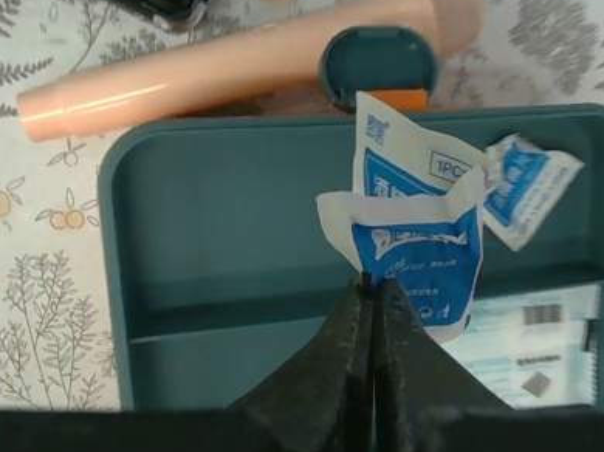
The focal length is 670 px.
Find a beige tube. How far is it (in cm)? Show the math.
Pixel: (186, 79)
Opposite edges: (19, 106), (480, 5)
Size in pixels = √((480 − 19)² + (106 − 5)²) = 472 px
Physical size ≈ 23.1 cm
Depth = focal length × physical size / size in pixels = 670 × 23.1 / 472 = 32.8 cm
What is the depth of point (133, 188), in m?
0.25
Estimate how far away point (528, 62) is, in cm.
40.8
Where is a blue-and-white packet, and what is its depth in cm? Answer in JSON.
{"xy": [406, 239], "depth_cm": 14.8}
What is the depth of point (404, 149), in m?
0.17
